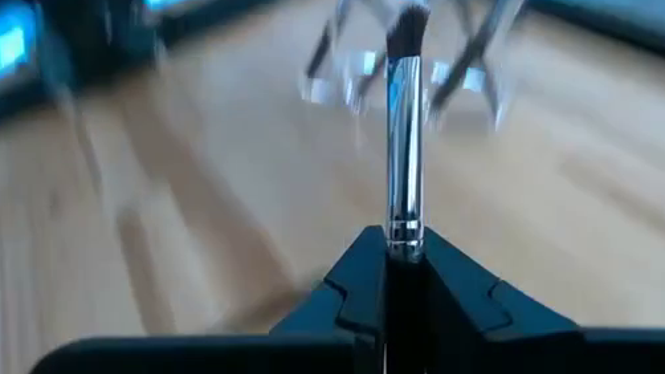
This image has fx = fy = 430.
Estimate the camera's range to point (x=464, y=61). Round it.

I'd estimate 12 inches.

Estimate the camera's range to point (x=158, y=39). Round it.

I'd estimate 20 inches.

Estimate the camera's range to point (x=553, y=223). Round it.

I'd estimate 10 inches.

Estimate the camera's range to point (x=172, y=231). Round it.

I'd estimate 12 inches.

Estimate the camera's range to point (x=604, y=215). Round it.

I'd estimate 9 inches.

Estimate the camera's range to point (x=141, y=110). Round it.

I'd estimate 17 inches.

